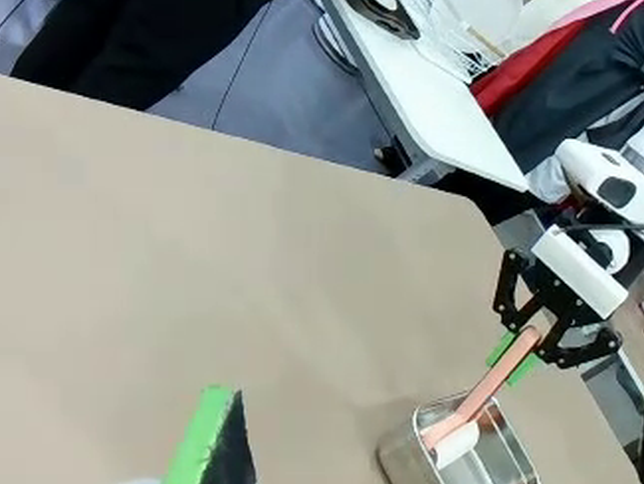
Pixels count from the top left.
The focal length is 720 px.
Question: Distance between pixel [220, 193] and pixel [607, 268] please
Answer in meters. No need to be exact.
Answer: 0.37 m

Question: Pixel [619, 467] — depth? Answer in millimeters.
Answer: 1032 mm

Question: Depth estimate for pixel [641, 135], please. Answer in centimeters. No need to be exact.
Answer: 54 cm

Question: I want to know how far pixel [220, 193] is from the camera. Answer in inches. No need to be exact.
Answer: 27 in

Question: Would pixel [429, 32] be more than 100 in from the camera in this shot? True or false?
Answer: False

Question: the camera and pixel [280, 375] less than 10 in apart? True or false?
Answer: False

